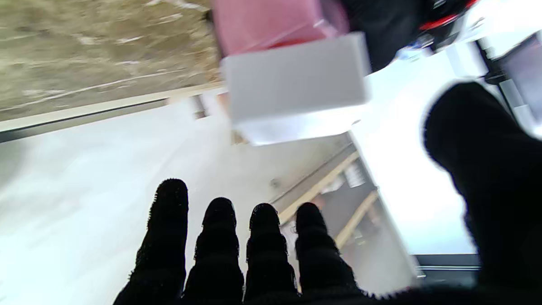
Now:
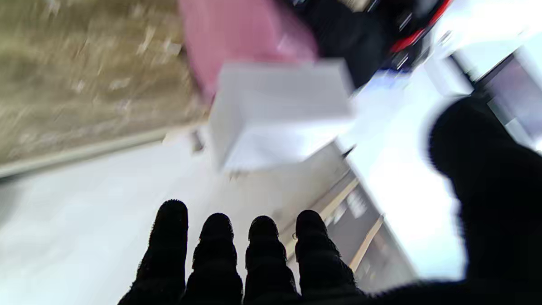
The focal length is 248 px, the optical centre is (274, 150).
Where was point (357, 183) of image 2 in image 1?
[357, 156]
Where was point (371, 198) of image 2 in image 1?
[367, 170]
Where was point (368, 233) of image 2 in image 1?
[361, 205]
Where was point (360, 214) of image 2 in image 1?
[356, 186]
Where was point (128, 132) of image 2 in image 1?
[134, 91]
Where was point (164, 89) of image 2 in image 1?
[173, 48]
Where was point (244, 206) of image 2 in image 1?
[245, 172]
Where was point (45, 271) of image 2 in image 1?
[55, 224]
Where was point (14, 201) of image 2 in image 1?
[21, 155]
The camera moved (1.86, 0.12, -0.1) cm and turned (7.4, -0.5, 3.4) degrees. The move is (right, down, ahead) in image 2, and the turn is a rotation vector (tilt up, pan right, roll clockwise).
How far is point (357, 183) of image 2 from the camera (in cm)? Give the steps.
In image 1: (357, 156)
Lens distortion: small
Without the rotation = (357, 156) rotated by (-7.4, 0.5, -3.4) degrees = (361, 183)
Shift in x = 361 - 357 = 4 px, too small to triangulate
Estimated depth ≈ 115.8 cm
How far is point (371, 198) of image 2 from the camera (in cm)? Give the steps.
In image 1: (367, 170)
Lens distortion: small
Without the rotation = (367, 170) rotated by (-7.4, 0.5, -3.4) degrees = (373, 197)
Shift in x = 373 - 371 = 2 px, too small to triangulate
Estimated depth ≈ 117.4 cm
